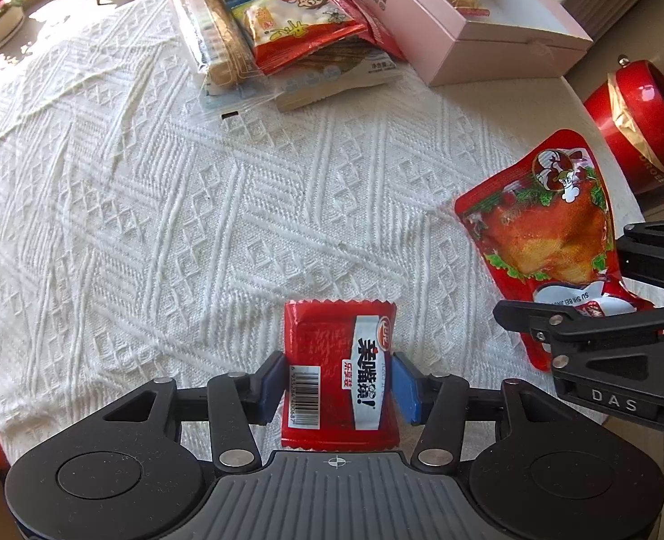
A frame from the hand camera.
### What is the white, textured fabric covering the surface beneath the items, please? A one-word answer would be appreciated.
Tablecloth

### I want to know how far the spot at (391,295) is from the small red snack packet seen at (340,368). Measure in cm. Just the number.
5.4

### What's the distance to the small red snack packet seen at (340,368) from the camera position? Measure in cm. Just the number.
14.3

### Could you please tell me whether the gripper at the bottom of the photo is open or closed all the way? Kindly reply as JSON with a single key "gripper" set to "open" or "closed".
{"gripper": "open"}

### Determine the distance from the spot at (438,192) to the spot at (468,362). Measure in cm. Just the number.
10.4

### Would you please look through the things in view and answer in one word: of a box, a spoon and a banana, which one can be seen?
Box

